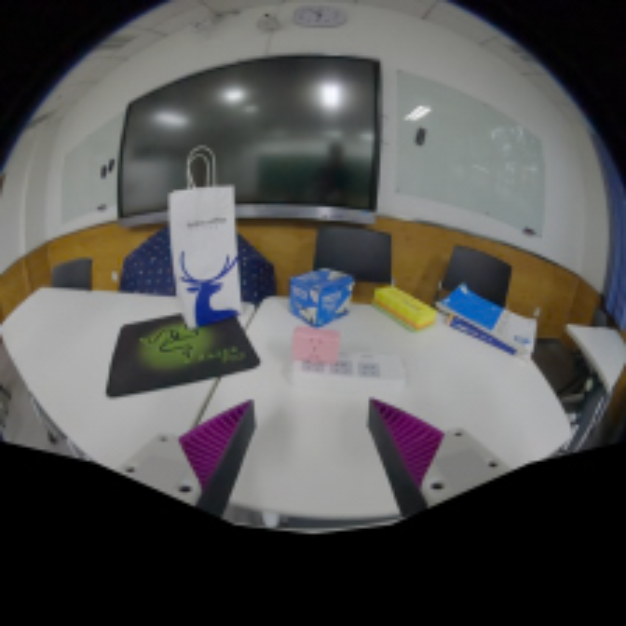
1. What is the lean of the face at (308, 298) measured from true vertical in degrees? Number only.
1
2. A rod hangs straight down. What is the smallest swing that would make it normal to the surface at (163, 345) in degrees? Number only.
1
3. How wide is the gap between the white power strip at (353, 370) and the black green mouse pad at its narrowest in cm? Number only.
7.6
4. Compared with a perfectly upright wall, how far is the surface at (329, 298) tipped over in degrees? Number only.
0
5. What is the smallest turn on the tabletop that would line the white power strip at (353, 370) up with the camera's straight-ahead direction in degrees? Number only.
89
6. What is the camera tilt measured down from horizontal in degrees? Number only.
29
